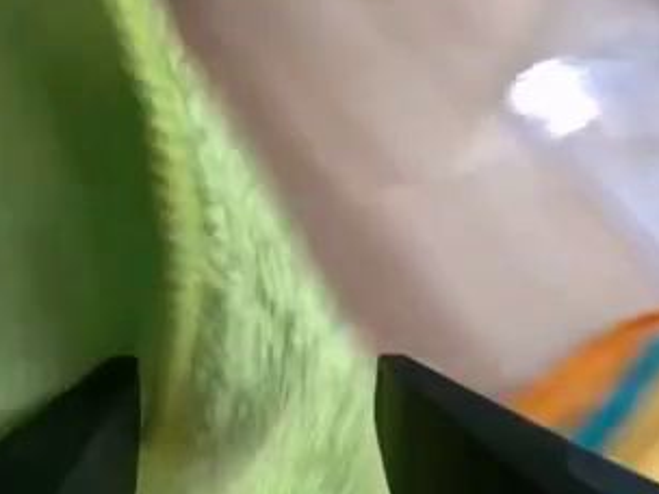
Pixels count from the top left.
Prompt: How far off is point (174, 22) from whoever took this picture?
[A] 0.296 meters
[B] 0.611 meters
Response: A

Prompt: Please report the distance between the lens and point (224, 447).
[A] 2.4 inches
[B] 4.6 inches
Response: B

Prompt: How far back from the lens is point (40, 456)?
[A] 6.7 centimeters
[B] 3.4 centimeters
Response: A

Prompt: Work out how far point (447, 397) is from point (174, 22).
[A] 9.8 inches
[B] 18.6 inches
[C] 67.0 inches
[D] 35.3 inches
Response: A

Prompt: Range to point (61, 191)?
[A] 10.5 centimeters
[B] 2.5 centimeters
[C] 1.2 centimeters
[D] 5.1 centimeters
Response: A

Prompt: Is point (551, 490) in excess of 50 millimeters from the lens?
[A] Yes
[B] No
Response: A

